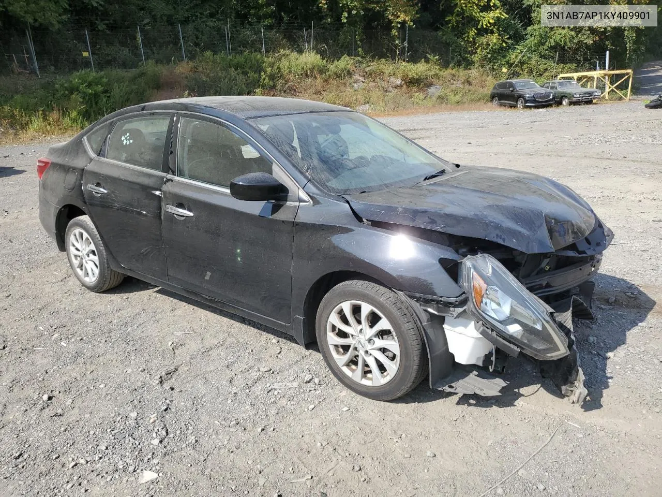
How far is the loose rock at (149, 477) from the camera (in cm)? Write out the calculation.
Edges: (137, 480), (158, 475)
Real span: about 10.4 cm
Span in pixels = sqrt((158 - 137)^2 + (480 - 475)^2) = 22 px
Focal length: about 580 px
Distance = focal length * real span / span in pixels = 580 * 10.4 / 22 = 274.2 cm
